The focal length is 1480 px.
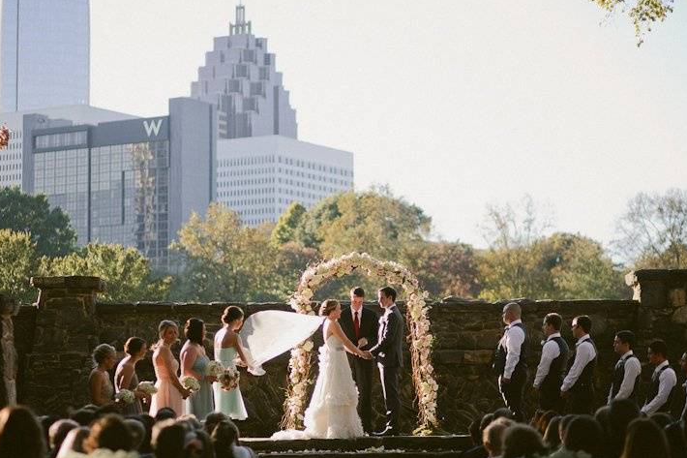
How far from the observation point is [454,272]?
79.8 m

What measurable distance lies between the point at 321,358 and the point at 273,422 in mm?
2318

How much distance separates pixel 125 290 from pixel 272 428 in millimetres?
52265

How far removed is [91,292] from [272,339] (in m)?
2.43

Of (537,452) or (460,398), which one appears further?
(460,398)

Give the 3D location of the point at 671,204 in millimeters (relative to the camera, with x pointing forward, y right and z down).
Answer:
(67660, 15041, -1111)

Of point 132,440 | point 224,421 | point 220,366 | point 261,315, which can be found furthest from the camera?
point 261,315

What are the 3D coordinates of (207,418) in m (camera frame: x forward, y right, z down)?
(10.50, -0.97, 1.35)

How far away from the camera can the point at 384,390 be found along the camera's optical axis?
1577cm

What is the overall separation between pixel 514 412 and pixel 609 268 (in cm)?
5812

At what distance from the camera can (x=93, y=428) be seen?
27.0 ft

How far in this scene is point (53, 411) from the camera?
17.1 meters

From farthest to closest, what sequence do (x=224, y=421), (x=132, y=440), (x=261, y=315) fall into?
(x=261, y=315) → (x=224, y=421) → (x=132, y=440)

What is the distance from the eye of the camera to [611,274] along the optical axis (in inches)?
2804

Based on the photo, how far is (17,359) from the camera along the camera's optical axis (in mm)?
17240

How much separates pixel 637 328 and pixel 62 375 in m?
6.90

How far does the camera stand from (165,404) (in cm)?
1376

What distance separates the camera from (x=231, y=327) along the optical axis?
14.7 meters

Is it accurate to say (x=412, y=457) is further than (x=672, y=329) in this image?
No

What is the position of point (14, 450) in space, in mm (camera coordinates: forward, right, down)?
(7618, -1694, 1143)

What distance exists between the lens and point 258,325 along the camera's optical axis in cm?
1686

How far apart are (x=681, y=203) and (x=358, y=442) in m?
54.8

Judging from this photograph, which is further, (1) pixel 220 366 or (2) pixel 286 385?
(2) pixel 286 385
